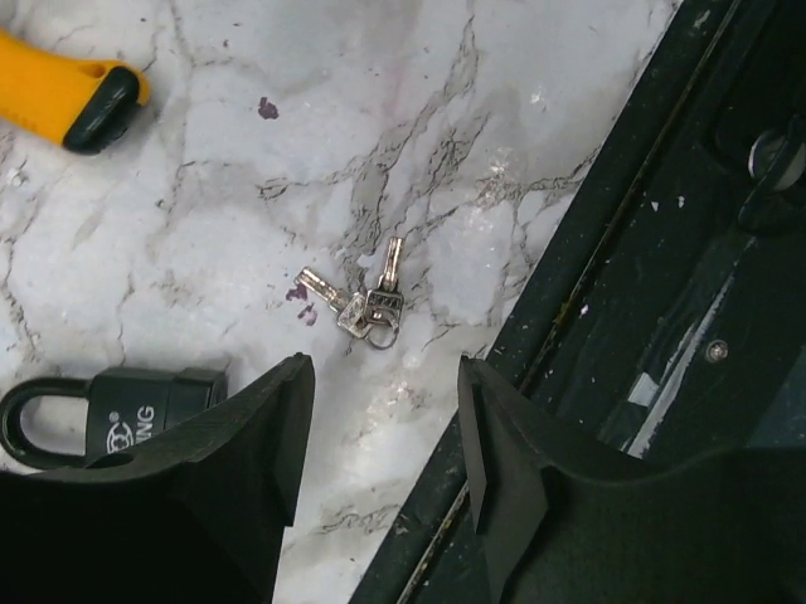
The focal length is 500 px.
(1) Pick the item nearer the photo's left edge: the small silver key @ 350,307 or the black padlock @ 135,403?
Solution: the black padlock
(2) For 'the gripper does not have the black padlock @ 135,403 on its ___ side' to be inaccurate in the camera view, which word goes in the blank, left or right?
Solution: left
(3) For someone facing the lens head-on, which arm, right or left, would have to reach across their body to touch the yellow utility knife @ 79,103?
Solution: left
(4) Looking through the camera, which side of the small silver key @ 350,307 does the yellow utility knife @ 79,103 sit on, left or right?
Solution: left
